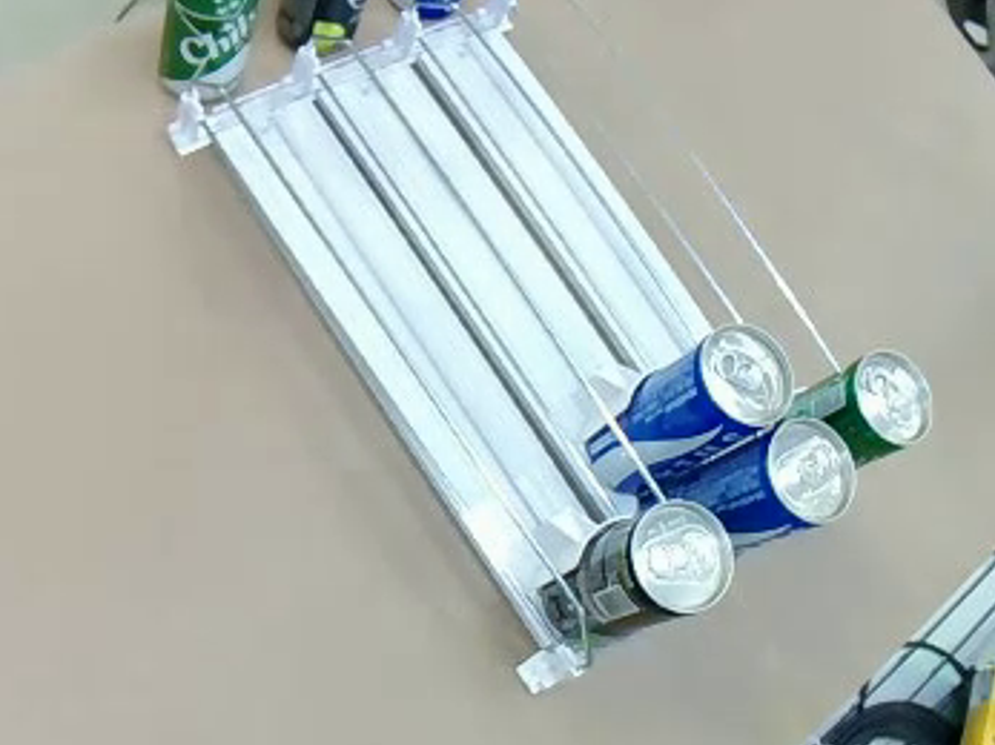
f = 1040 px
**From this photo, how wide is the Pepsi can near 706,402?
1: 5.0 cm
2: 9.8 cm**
1: 5.0 cm

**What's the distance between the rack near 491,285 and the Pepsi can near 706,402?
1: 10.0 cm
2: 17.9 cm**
2: 17.9 cm

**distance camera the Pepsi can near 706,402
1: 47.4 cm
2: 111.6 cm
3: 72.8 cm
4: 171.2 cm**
1: 47.4 cm

